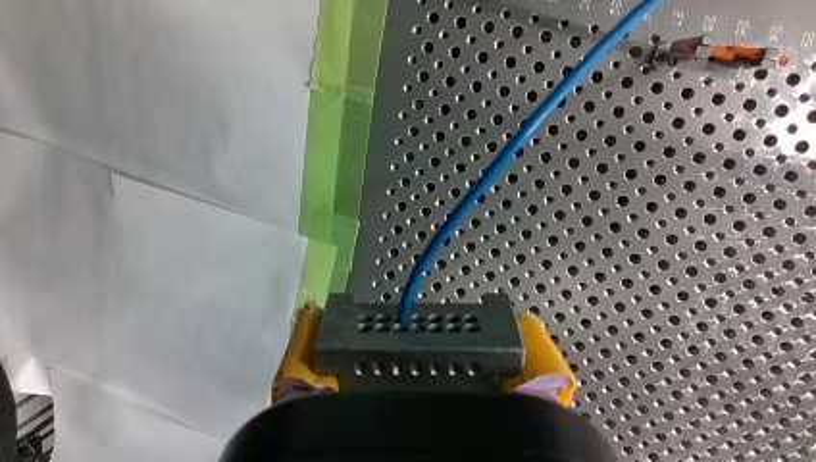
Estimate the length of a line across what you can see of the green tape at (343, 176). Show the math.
True span ≈ 4.8 cm
Edges: (306, 146), (365, 153)
Apparent span = √((365 - 306)² + (153 - 146)²) = 59 px
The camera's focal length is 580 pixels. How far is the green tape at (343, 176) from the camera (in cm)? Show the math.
Depth = focal length · true span / apparent span = 580 · 4.8 / 59 = 47.2 cm
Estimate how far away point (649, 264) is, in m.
0.430
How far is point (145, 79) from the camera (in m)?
0.481
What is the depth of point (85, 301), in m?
0.579
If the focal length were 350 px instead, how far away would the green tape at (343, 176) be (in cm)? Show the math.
Depth = focal length · true span / apparent span = 350 · 4.8 / 59 = 28.5 cm
